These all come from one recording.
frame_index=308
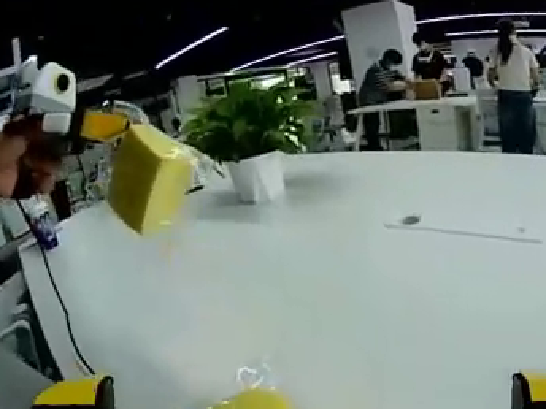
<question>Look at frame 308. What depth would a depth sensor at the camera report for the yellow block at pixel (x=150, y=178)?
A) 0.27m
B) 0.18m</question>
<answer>A</answer>
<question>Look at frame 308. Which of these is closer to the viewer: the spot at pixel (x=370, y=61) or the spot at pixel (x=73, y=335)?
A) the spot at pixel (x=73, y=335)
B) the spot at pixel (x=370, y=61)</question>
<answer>A</answer>
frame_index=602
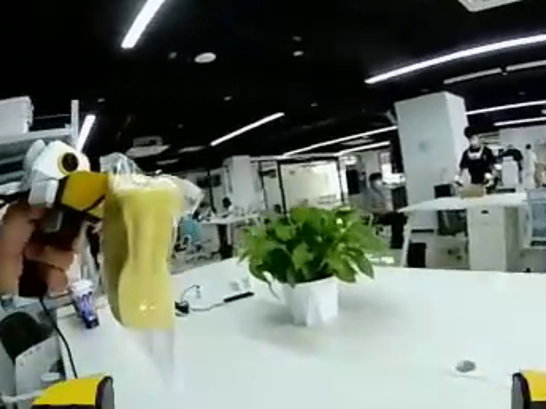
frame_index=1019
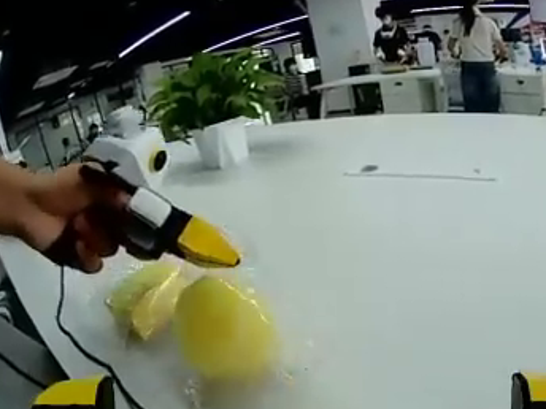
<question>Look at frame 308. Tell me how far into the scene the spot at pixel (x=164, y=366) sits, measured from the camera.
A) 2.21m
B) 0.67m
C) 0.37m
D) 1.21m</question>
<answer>C</answer>
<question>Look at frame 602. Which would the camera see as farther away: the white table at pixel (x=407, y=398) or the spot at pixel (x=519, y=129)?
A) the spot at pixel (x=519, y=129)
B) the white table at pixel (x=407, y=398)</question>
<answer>A</answer>
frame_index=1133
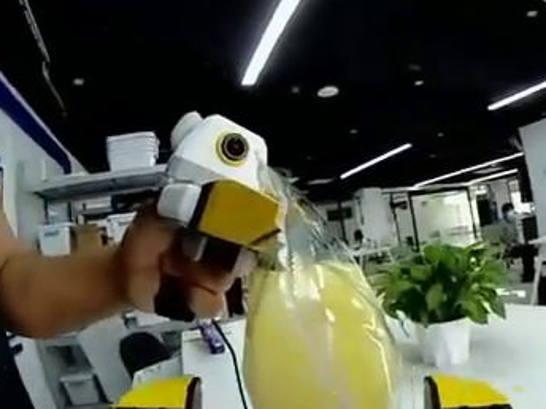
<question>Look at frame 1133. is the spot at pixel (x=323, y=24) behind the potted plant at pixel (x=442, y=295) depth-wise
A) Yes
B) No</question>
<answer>A</answer>
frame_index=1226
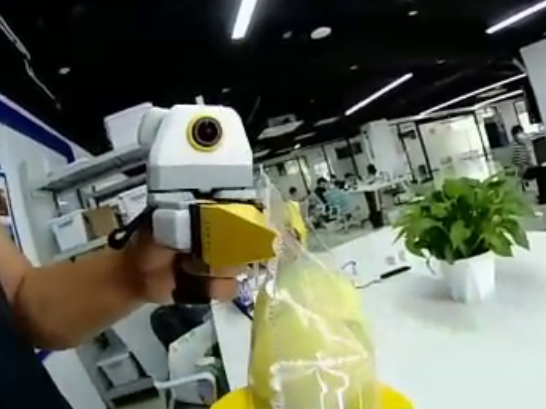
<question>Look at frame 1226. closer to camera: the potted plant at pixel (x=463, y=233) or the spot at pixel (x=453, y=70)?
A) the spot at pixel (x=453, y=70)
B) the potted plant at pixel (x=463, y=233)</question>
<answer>B</answer>
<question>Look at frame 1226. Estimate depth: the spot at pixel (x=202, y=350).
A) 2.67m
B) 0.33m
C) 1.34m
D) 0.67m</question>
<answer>C</answer>
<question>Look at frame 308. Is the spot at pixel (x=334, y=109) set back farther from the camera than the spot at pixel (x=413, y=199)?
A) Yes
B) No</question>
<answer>A</answer>
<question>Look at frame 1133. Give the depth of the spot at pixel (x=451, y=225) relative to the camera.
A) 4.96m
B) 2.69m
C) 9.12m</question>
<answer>A</answer>
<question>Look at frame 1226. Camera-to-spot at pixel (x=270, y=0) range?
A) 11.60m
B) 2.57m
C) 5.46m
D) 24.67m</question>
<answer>B</answer>
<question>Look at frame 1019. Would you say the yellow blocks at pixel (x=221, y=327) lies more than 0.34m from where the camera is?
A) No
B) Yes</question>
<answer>A</answer>
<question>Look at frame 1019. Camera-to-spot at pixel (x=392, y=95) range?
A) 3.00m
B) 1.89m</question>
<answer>A</answer>
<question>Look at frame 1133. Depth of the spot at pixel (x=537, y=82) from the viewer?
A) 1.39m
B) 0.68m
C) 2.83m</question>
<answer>C</answer>
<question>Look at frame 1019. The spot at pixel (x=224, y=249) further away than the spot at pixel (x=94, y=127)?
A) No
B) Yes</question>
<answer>A</answer>
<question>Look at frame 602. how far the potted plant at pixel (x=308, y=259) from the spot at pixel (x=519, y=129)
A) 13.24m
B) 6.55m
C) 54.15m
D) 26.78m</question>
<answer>B</answer>
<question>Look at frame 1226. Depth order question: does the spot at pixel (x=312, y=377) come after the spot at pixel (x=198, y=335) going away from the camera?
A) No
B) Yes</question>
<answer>A</answer>
